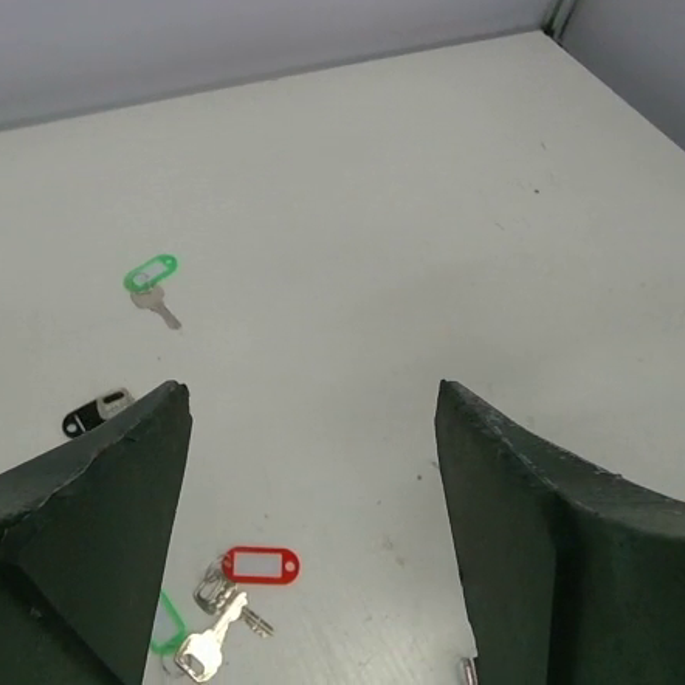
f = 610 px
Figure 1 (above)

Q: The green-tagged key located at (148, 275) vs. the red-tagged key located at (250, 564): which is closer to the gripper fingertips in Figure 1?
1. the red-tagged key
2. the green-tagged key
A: 1. the red-tagged key
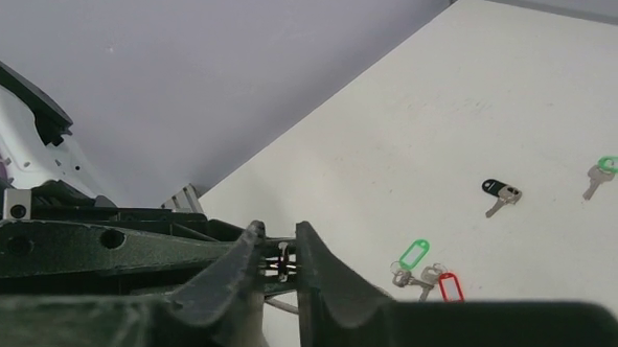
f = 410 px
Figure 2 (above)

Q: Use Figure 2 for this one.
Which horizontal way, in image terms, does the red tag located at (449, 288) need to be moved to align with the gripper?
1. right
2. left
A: 2. left
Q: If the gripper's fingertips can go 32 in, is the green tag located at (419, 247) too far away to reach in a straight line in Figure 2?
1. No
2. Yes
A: 1. No
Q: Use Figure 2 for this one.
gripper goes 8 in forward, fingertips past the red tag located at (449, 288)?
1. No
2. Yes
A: 2. Yes
